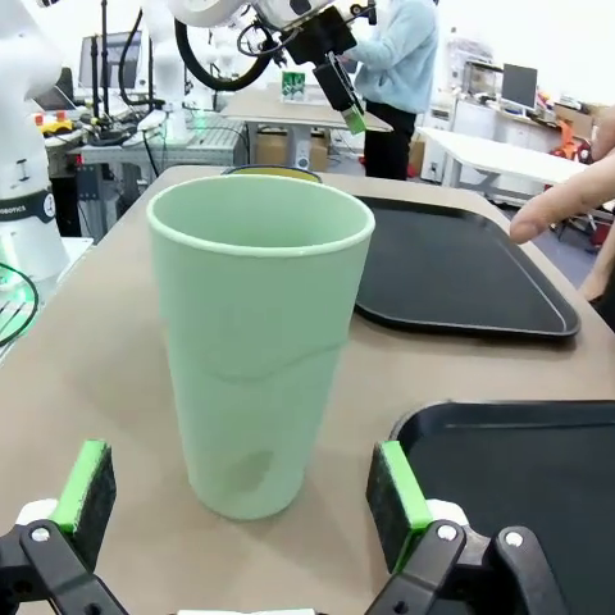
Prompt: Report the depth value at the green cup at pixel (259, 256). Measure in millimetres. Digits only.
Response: 137

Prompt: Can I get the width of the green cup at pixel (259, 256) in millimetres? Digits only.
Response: 71

